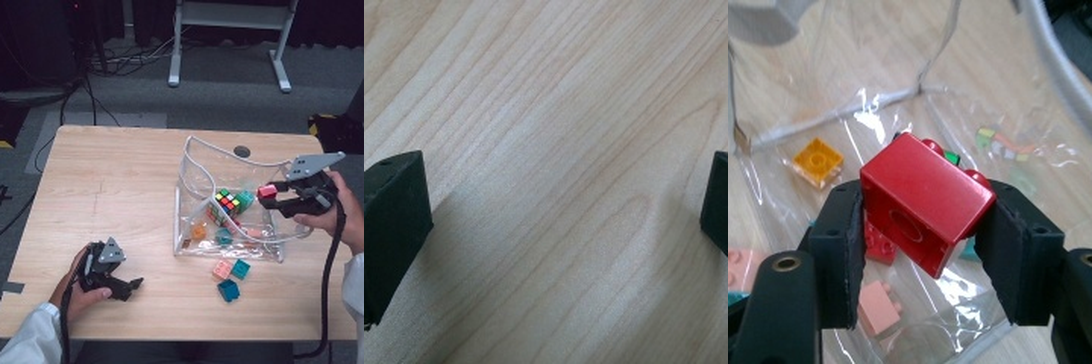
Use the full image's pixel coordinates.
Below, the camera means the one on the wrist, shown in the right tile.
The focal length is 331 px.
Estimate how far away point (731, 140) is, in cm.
27.2
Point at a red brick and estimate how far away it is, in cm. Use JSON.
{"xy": [924, 211], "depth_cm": 8.5}
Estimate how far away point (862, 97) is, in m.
0.34
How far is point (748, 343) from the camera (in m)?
0.05
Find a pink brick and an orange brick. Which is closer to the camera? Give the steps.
Pink brick: pixel (880, 305), depth ≈ 22.6 cm
Orange brick: pixel (819, 161), depth ≈ 28.3 cm
Compare the depths: 22.6 < 28.3
Closer: pink brick
